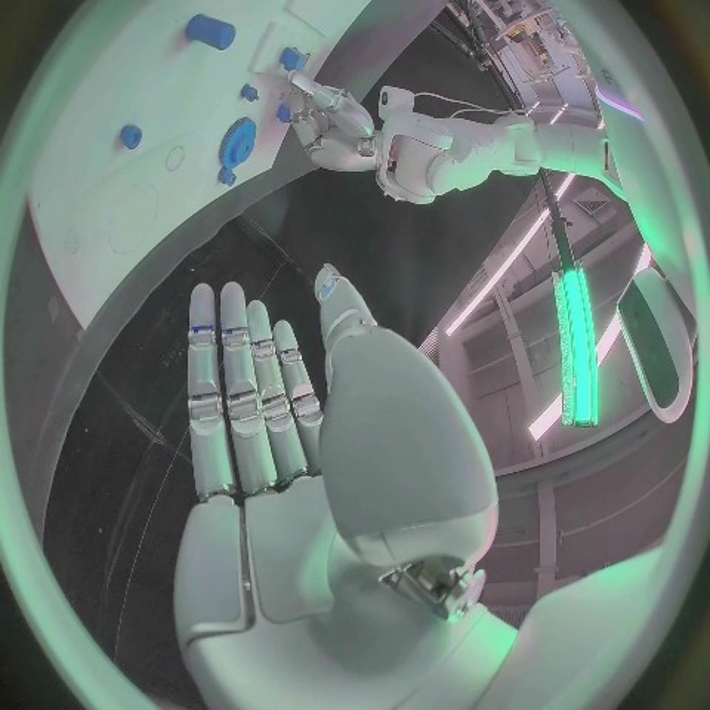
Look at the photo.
From the camera, how far is the surface at (435, 269)? Round it.
Answer:
1.18 meters
I need the actual distance from the surface at (490, 432) to the surface at (438, 234), not the on-screen one. Round it.
Answer:
2.10 meters
Compare the depth of the surface at (438, 234) and the surface at (490, 432). Which is farther?
Answer:
the surface at (490, 432)
how about the surface at (420, 247), is it farther than 0.74 meters from the camera
Write 1 for yes and 0 for no.
Answer:
1
Measure the surface at (255, 277) to the surface at (437, 293), straight line. Round it.
Answer:
1.13 meters
Need the closer of the surface at (255, 277) and the surface at (437, 293) to the camera.
Answer:
the surface at (255, 277)
